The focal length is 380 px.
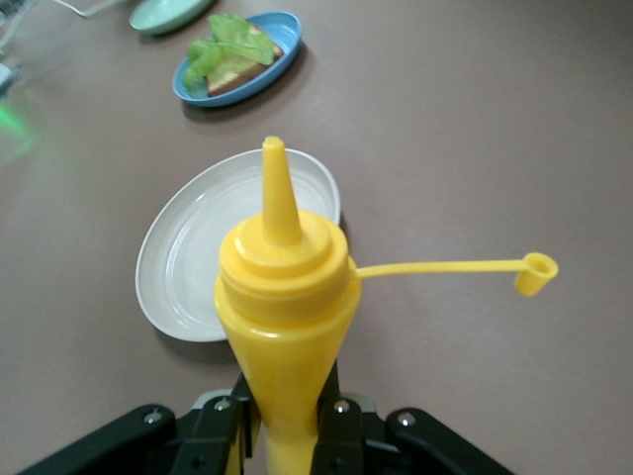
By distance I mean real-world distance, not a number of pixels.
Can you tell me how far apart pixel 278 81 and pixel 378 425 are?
471mm

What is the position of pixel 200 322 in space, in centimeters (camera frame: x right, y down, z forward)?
(-9.5, 6.7, 30.7)

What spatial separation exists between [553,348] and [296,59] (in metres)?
0.455

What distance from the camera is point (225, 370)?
11.48 inches

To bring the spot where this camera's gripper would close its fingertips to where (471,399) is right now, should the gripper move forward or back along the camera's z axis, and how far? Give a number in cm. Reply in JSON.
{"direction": "forward", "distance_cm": 6.2}

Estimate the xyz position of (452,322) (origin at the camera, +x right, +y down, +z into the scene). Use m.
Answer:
(0.089, 0.055, 0.254)

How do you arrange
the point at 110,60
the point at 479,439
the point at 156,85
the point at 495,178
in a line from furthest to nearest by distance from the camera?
the point at 110,60 → the point at 156,85 → the point at 495,178 → the point at 479,439

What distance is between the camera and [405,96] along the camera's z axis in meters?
0.397

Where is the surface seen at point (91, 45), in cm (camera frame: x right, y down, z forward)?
(-51.7, -44.1, 86.1)

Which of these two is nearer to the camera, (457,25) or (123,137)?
(457,25)

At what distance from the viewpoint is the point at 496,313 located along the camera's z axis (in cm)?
24.8

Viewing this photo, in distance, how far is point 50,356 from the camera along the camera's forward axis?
0.362 meters

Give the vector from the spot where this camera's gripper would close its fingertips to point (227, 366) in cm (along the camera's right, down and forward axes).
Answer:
(-5.9, 3.8, 12.8)

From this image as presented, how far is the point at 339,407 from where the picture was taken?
11.6cm

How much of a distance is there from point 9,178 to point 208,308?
0.528 m

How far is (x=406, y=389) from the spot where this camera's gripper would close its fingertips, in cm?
10.7

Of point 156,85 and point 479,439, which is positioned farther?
point 156,85

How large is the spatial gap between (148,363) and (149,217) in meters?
0.178

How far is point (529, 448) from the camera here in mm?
203

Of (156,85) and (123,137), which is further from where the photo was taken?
(156,85)

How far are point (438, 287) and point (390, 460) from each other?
0.590ft

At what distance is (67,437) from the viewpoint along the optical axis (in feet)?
1.003

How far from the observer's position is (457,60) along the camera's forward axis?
0.400 metres

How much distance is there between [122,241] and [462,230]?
1.163 feet

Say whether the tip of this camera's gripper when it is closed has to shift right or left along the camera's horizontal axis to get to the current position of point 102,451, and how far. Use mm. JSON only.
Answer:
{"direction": "left", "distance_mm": 44}

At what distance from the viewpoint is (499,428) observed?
0.213 meters

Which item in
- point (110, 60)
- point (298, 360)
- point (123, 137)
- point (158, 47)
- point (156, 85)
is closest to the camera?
point (298, 360)
